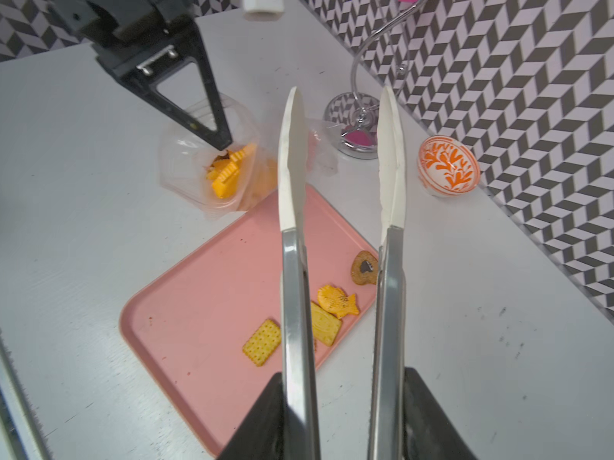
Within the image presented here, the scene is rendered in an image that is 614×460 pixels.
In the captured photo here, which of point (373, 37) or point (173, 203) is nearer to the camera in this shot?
point (173, 203)

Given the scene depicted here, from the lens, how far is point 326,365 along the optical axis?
1.213 feet

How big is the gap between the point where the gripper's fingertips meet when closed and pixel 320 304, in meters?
0.293

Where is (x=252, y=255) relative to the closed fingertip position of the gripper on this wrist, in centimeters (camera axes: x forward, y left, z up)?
(29.9, 9.1, 1.7)

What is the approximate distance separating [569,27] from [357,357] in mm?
535

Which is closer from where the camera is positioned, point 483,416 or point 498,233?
point 483,416

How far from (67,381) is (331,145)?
51.8 centimetres

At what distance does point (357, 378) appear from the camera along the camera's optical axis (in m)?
0.360

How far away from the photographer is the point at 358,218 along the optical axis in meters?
0.473

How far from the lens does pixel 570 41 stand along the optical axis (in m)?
0.352

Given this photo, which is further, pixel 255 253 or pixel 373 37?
pixel 373 37

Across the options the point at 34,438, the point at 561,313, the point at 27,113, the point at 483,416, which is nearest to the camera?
the point at 34,438

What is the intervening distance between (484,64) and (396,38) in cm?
19.7

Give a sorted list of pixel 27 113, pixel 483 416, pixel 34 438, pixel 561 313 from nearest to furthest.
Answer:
pixel 34 438 < pixel 483 416 < pixel 561 313 < pixel 27 113

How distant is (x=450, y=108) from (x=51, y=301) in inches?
28.92

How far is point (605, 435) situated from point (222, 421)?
53.4cm

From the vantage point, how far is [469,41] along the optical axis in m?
0.447

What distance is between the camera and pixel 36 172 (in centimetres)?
45.1

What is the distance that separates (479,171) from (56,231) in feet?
2.377

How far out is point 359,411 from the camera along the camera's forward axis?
34.5 cm

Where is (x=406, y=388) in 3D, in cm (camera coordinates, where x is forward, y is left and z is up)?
(7.9, -3.2, -4.8)

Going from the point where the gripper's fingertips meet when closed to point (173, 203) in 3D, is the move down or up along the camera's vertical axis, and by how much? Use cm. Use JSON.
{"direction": "up", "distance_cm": 9.0}

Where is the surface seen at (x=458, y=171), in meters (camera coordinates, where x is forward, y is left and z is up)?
(0.495, -0.300, 0.108)

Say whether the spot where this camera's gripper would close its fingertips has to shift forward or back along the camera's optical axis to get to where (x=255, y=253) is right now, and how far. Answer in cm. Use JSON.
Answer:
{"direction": "forward", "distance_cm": 30.0}

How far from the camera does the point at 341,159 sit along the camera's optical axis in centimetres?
52.2

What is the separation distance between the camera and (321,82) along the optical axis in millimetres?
572

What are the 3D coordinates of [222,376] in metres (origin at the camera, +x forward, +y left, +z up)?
(0.331, 0.107, -0.175)
